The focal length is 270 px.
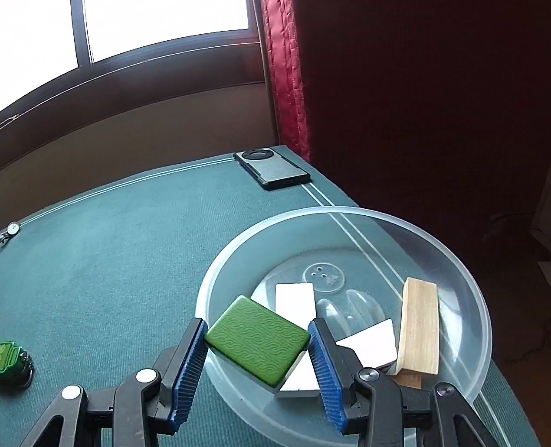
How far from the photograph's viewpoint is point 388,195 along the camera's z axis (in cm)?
55.3

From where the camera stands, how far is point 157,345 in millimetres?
178

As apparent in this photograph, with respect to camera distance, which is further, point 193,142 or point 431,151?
point 193,142

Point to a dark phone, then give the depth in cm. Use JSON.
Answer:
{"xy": [271, 166], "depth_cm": 42.7}

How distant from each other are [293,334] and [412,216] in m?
0.613

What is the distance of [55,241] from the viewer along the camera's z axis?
30.5cm

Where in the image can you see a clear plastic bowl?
(471,296)

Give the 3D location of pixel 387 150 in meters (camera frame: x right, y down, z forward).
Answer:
(0.227, -0.152, 0.497)

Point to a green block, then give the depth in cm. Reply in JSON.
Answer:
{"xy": [257, 345], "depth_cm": 10.0}

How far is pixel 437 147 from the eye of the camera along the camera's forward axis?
0.535 metres

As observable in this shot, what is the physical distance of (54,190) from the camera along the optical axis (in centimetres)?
54.1

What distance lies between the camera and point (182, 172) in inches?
17.92

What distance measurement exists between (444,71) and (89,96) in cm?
82.2

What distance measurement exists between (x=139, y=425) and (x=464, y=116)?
778mm

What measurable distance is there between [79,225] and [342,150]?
46.6cm

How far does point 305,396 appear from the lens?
139 millimetres

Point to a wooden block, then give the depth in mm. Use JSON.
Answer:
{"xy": [419, 325], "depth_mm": 170}

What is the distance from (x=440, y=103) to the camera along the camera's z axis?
0.480 meters

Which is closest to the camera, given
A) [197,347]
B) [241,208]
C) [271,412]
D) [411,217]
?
[197,347]

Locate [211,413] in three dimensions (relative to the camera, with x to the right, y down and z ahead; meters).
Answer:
(-0.040, 0.121, 0.136)

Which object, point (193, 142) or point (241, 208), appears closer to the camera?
point (241, 208)
